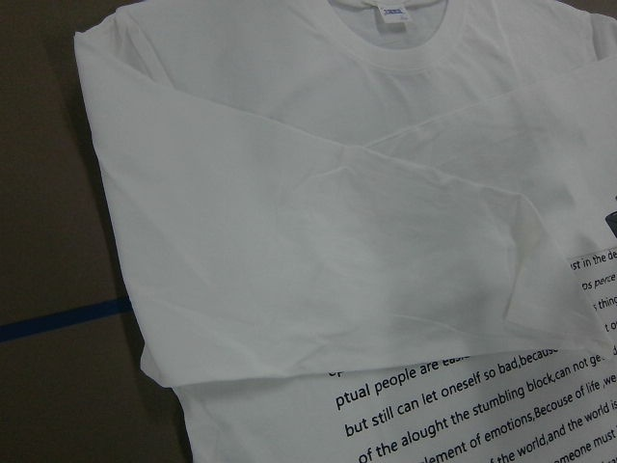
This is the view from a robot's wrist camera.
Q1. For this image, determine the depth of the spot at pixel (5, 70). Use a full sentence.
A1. The scene depth at the spot at pixel (5, 70) is 12.0 in.

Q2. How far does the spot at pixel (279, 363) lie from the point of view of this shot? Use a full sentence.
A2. The spot at pixel (279, 363) lies at roughly 12.6 in from the camera.

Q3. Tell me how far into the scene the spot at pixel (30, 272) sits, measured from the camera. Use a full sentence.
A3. From the viewpoint of this photo, the spot at pixel (30, 272) is 11.3 in away.

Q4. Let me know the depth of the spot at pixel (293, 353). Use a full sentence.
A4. Relative to the camera, the spot at pixel (293, 353) sits at a depth of 12.8 in.

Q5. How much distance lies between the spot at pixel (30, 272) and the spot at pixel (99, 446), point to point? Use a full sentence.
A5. The real-world distance between the spot at pixel (30, 272) and the spot at pixel (99, 446) is approximately 4.7 in.

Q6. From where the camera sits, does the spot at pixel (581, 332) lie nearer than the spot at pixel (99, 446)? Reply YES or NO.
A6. NO

